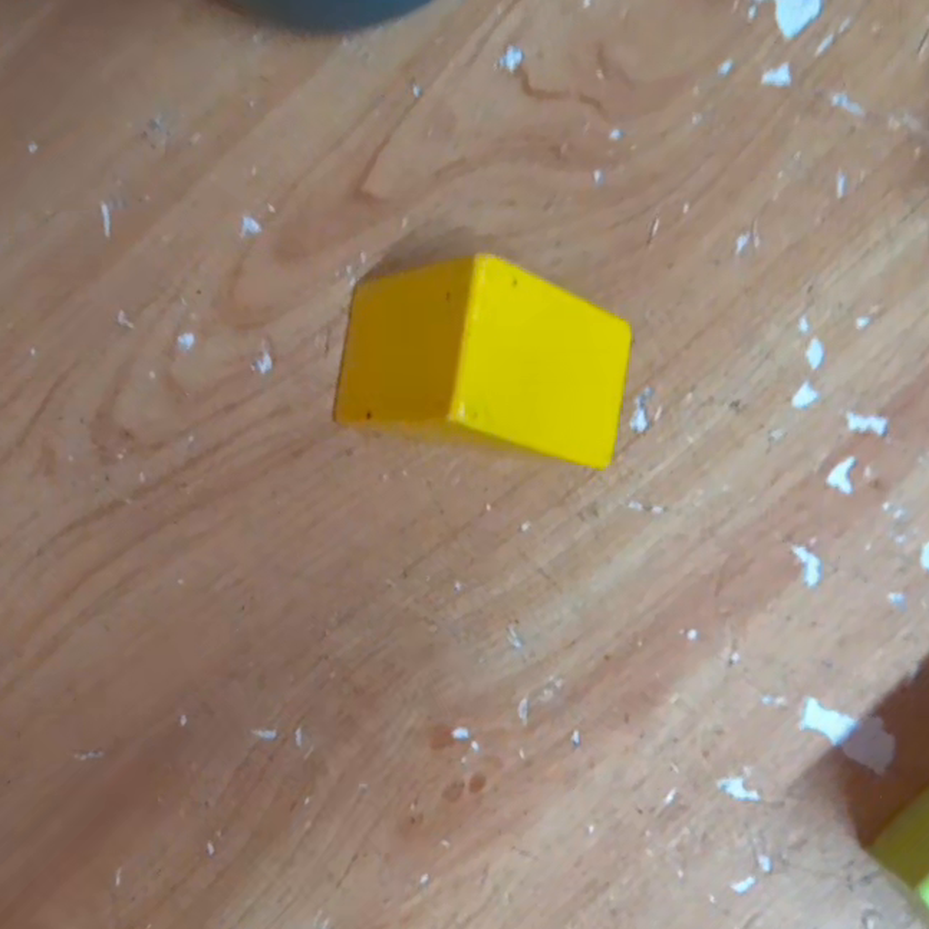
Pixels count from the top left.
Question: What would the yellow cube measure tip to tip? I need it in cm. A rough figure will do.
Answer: I'd say 6 centimetres.

